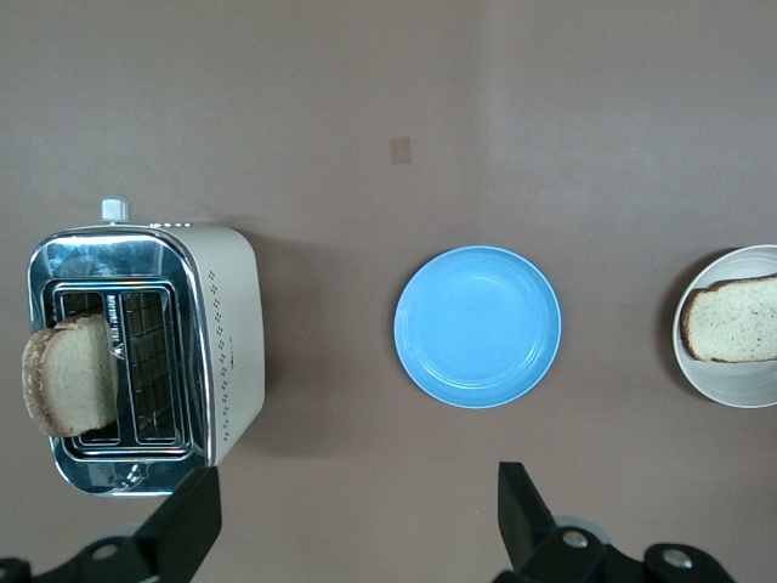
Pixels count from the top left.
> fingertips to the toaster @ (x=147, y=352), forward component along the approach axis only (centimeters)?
28.0
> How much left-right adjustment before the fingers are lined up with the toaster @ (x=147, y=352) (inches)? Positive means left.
+8.8
